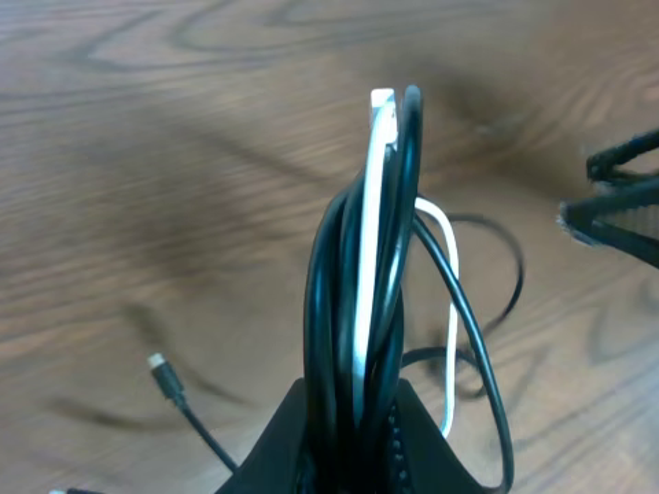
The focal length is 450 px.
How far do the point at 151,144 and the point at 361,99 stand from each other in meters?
0.21

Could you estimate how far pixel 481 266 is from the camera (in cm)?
42.1

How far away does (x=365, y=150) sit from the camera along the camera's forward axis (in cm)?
45.6

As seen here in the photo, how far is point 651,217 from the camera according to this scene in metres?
0.21

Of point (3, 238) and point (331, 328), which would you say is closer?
point (331, 328)

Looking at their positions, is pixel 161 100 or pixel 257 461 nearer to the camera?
pixel 257 461

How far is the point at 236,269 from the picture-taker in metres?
0.38

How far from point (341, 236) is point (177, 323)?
0.30 m

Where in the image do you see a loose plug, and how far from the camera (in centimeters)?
(159, 371), 33.6 centimeters

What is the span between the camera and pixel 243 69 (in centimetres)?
45.0

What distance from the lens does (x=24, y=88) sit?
397 mm

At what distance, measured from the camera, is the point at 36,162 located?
0.38 metres

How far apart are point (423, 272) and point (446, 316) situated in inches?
1.76

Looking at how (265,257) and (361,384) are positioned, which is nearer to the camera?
(361,384)

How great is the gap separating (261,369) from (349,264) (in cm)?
28.8

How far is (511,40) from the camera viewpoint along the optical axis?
21.61 inches

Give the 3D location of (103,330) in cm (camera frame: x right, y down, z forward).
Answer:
(-16.7, 6.2, 33.9)

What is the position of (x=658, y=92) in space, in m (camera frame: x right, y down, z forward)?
(0.444, -0.209, 0.572)
